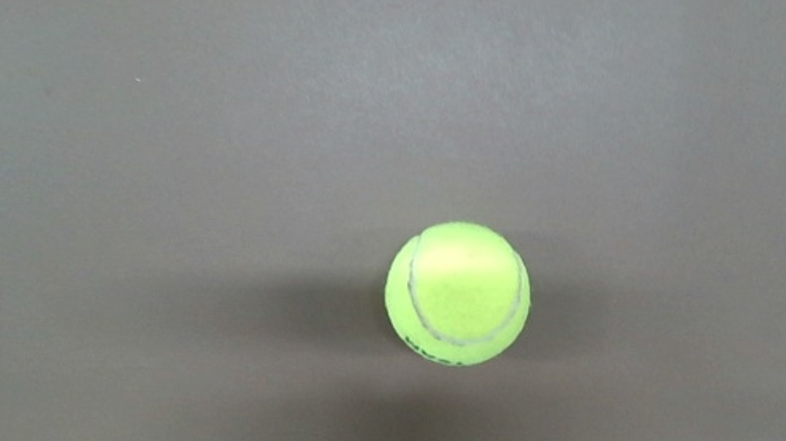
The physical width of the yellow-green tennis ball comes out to 6.4 centimeters.
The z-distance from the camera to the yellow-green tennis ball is 26.6 centimeters.
